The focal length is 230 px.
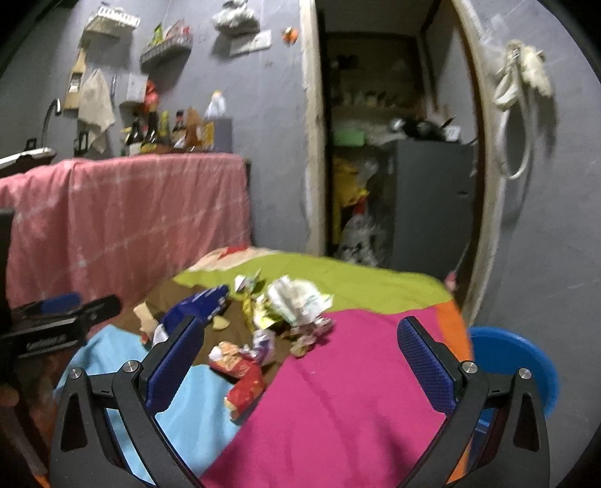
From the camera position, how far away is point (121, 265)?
310 millimetres

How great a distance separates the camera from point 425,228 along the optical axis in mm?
1077

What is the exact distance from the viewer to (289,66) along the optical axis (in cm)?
64.3

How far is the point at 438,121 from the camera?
139.2cm

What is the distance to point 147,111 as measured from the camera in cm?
65.2

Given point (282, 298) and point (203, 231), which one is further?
point (203, 231)

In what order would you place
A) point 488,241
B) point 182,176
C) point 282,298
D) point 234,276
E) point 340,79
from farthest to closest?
point 340,79 > point 488,241 > point 182,176 > point 234,276 > point 282,298

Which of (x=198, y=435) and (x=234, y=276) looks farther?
(x=234, y=276)

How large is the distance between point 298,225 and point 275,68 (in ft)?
2.008

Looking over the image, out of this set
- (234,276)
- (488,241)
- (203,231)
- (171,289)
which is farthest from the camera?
(488,241)

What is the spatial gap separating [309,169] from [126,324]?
71.4 centimetres

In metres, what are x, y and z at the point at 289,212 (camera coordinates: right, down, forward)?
(-0.033, -0.139, 0.837)

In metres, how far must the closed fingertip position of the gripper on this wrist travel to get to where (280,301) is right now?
0.132

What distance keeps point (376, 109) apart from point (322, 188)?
1456 millimetres

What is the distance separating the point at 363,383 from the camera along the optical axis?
0.184 m

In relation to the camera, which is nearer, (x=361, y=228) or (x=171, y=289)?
(x=171, y=289)

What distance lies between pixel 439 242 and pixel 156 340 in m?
1.277

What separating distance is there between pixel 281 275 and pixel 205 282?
5.34 inches

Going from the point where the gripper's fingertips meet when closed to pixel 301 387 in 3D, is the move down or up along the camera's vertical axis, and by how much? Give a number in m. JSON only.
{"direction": "down", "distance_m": 0.087}

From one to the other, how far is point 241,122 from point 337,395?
871 mm

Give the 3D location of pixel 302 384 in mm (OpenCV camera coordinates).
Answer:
(3, 123, 186)

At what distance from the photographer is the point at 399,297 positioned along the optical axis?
29.6 cm

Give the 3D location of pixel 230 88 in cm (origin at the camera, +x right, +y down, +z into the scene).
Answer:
(-26.2, -62.9, 70.5)

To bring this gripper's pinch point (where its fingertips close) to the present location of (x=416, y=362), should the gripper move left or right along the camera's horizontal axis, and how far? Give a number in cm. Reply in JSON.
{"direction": "right", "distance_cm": 5.1}

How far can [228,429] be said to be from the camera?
13.6 cm

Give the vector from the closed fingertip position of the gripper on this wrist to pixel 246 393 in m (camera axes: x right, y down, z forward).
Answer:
(-0.041, 0.074, 0.022)

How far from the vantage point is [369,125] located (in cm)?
173.9
